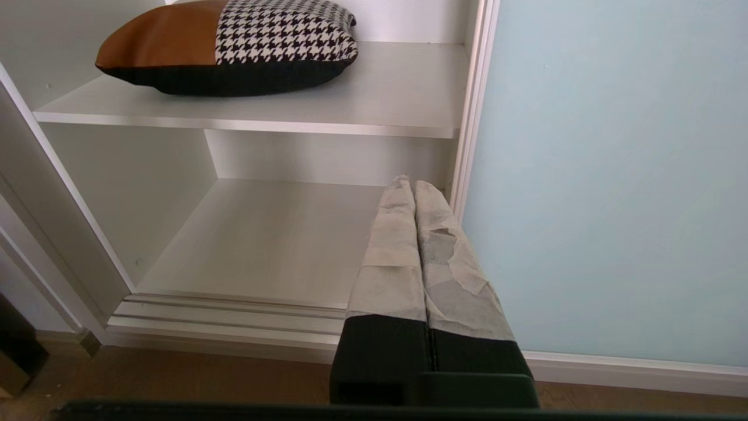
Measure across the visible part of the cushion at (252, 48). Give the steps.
True span: about 39.1 cm
Endpoints: (100, 48), (357, 48)
Span in the image = 357 - 100 = 257 px
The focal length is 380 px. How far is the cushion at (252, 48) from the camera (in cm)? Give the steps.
Depth = focal length * true span / span in the image = 380 * 39.1 / 257 = 57.8 cm
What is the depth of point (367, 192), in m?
1.132
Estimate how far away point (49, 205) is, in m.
0.672
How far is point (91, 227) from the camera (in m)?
0.760
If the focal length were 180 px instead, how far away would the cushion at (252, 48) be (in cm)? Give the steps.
Depth = focal length * true span / span in the image = 180 * 39.1 / 257 = 27.4 cm
